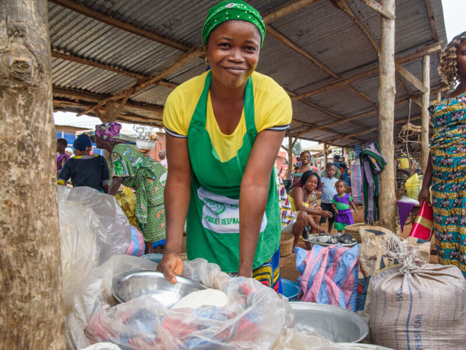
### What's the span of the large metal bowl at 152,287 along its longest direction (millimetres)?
Around 304 millimetres.

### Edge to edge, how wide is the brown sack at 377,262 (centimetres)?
Around 44.0 centimetres.

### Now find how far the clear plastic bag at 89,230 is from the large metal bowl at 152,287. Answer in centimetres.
Around 40.6 centimetres.

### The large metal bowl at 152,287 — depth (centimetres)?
Around 139.1 centimetres.

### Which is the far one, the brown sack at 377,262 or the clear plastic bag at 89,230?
The brown sack.

